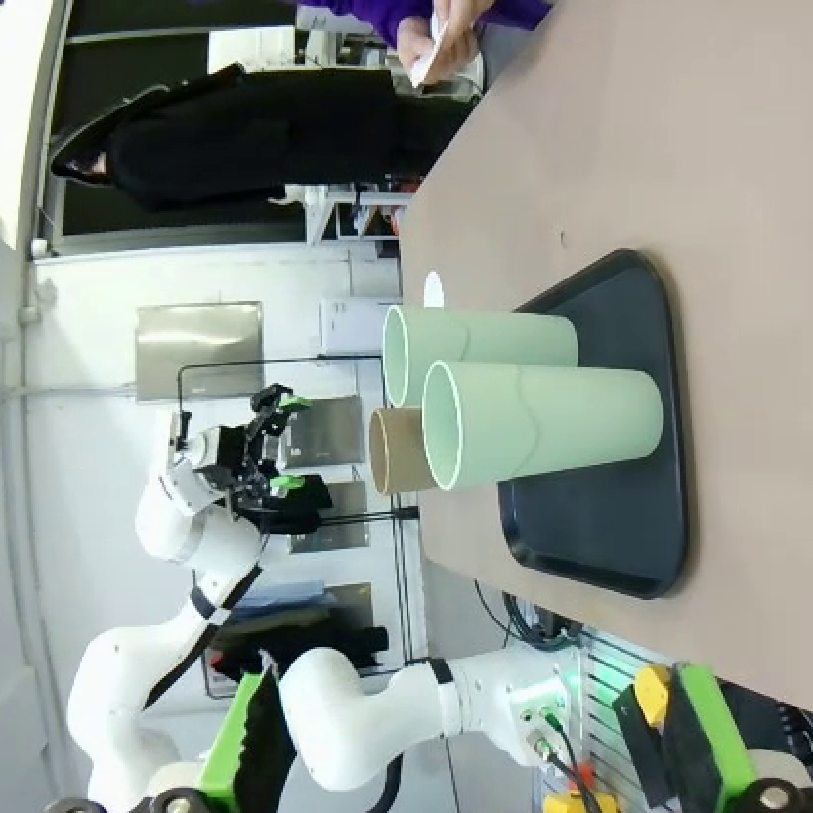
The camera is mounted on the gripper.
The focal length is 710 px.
Input: i need to know: does the mint cup located at column 499, row 421 go farther from the camera or closer to the camera when it's moved to the tan cup located at column 399, row 458?
1: farther 2: closer
Output: 1
Input: In terms of width, is the mint cup located at column 499, row 421 larger than 90 millimeters?
1: Yes 2: No
Output: 2
